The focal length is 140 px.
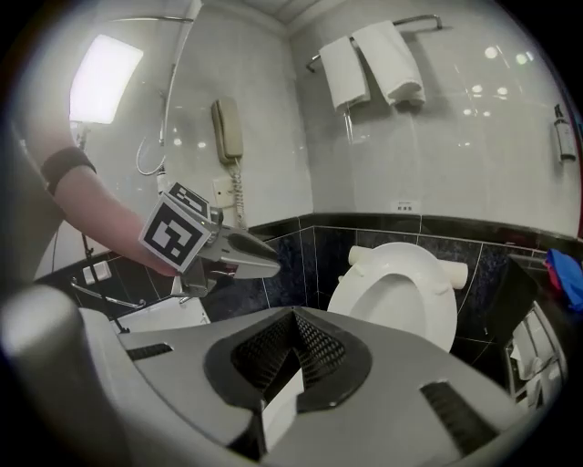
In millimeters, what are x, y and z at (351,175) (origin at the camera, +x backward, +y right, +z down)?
(-494, 229, -238)

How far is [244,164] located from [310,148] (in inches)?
13.62

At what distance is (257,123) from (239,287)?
23.76 inches

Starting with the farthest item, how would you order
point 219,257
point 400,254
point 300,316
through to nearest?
1. point 400,254
2. point 219,257
3. point 300,316

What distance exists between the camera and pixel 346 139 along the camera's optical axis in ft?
1.498

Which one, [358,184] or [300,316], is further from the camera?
[358,184]

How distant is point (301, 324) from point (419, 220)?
19.99 inches

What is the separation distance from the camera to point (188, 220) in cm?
11.5

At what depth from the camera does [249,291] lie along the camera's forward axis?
477 mm

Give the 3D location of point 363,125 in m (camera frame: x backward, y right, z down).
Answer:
(-0.394, 0.261, -0.408)

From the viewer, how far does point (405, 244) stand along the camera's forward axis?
259mm

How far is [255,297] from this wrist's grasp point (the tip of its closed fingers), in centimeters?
45.6

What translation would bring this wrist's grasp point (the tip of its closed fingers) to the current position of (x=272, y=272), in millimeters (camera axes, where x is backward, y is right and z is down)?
(-96, -24, 2)

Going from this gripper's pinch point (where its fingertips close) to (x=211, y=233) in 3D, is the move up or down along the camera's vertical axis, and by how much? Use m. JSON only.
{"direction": "up", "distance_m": 0.055}

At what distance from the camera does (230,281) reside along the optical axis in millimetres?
422

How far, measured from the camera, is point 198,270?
14.0cm

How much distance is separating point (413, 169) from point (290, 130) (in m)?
0.509

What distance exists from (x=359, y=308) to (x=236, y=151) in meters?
0.548

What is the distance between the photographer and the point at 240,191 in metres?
0.368

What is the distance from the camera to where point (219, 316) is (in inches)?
15.63

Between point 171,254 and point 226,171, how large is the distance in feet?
1.146

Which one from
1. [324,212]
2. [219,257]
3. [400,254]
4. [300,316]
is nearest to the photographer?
[300,316]

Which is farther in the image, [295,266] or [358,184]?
[295,266]

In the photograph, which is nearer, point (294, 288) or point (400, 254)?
point (400, 254)

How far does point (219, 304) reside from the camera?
39.7 cm

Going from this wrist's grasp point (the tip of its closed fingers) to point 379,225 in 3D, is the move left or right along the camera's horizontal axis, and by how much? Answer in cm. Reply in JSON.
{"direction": "right", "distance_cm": 33.0}

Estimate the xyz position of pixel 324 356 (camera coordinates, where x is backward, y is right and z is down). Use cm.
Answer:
(-6.4, 1.8, 7.1)
